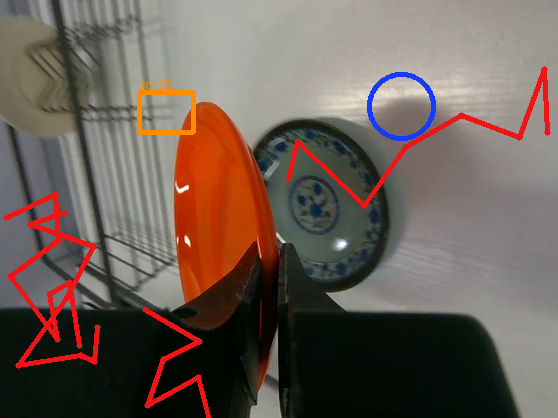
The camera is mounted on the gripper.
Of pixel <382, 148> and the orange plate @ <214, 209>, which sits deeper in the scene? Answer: That would be pixel <382, 148>.
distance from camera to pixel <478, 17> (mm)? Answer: It's roughly 196 mm from the lens.
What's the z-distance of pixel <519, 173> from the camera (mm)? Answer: Roughly 201 mm from the viewpoint.
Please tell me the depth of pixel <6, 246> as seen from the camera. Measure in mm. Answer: I'd say 677 mm.
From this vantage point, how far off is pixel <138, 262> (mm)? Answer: About 568 mm.
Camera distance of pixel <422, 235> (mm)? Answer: Close to 248 mm.
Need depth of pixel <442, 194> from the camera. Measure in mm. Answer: Roughly 232 mm.
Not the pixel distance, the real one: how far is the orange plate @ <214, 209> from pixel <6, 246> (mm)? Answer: It's about 703 mm.
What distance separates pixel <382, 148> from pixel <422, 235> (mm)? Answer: The distance is about 71 mm.
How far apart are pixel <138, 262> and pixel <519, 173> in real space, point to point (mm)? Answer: Estimated: 544 mm.
